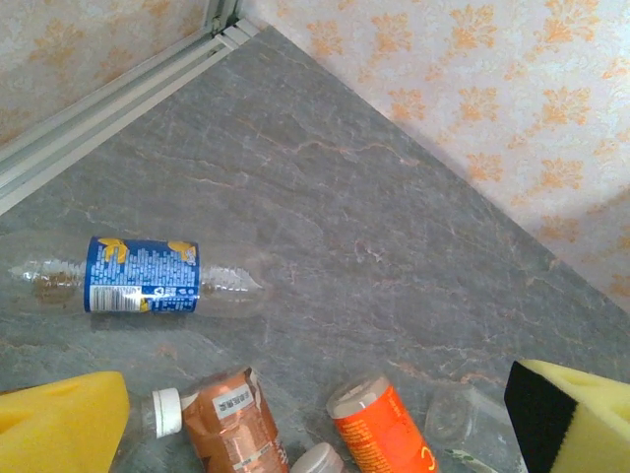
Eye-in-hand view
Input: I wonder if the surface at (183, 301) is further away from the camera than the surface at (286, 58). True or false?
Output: False.
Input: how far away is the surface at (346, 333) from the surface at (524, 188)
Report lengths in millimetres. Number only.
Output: 347
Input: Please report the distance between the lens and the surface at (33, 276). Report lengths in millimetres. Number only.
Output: 262
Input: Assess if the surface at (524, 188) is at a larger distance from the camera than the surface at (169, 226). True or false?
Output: True.
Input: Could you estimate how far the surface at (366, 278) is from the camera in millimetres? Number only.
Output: 428
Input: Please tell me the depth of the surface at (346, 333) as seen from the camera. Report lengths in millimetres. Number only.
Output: 390
